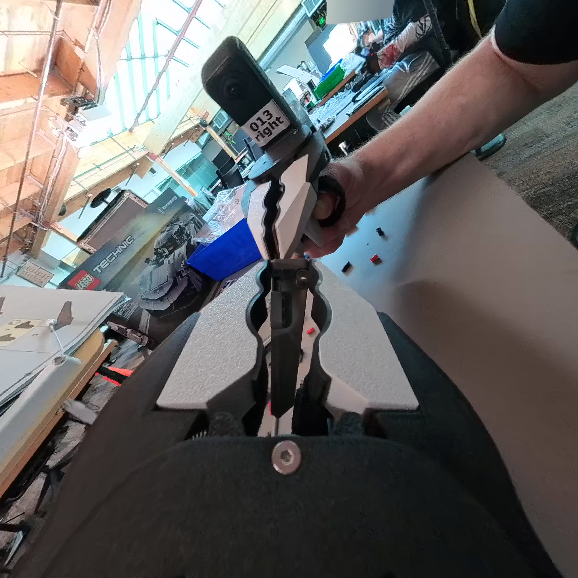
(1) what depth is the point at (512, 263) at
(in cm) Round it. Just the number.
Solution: 19
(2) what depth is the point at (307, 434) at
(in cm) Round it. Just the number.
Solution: 20
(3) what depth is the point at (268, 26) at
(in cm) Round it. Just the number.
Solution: 489
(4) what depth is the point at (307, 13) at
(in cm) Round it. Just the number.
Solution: 463
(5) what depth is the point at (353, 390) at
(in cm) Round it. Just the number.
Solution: 7
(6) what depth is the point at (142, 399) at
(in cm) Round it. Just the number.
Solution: 6
